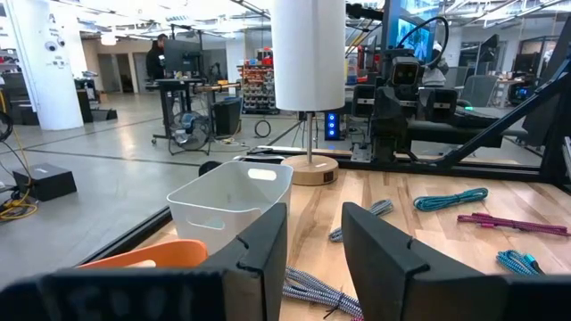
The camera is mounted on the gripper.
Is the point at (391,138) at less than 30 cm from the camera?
no
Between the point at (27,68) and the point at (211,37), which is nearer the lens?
the point at (27,68)
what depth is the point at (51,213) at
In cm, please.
~195 cm
